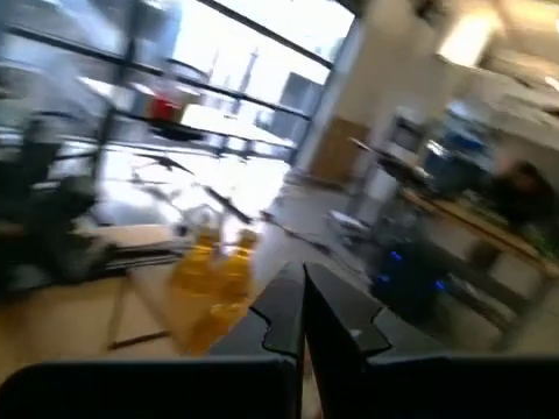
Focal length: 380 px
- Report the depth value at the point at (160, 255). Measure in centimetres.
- 85.3 centimetres from the camera.
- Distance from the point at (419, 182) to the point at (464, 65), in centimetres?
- It comes to 216.2 centimetres.
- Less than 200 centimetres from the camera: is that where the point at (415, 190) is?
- no
